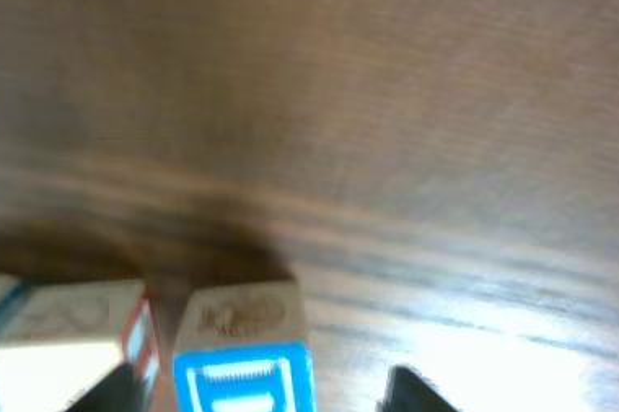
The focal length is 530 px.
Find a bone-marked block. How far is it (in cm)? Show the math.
Location: (241, 363)
Edge pixels: (175, 380), (311, 367)
Size in the image = sqrt((311 - 175)^2 + (380 - 367)^2) = 137 px
Real size ≈ 2.9 cm
Distance from the camera = focal length * real size / size in the image = 530 * 2.9 / 137 = 11.2 cm
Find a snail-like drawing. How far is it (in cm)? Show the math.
Location: (245, 315)
Edge pixels: (201, 319), (284, 312)
Size in the image = sqrt((284 - 201)^2 + (319 - 312)^2) = 83 px
Real size ≈ 1.9 cm
Distance from the camera = focal length * real size / size in the image = 530 * 1.9 / 83 = 12.1 cm
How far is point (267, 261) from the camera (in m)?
0.14
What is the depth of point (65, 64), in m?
0.12
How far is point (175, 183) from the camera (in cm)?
13.2
